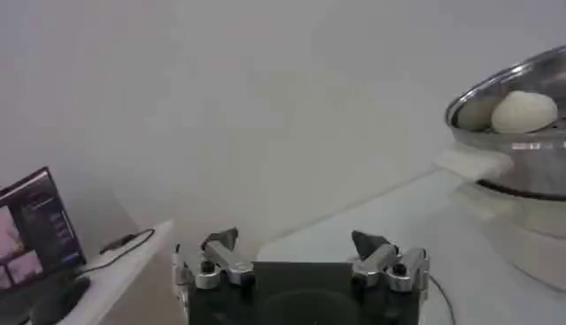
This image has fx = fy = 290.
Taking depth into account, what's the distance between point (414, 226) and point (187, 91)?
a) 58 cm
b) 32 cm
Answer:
a
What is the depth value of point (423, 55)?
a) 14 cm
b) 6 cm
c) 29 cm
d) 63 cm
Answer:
d
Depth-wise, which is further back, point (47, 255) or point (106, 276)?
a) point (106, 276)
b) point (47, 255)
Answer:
b
